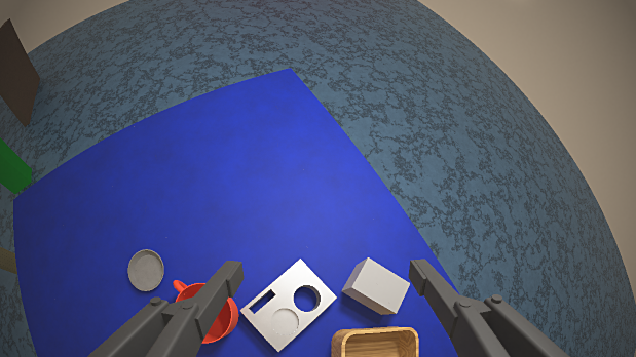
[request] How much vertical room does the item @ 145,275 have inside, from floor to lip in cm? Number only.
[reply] 1.2
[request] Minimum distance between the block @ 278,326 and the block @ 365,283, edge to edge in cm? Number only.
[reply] 2.2
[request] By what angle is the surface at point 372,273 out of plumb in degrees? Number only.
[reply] 90
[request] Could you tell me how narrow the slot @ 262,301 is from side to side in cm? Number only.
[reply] 1.3
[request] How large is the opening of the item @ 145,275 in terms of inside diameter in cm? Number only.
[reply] 7.3
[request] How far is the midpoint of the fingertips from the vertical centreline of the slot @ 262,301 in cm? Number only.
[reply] 3.8
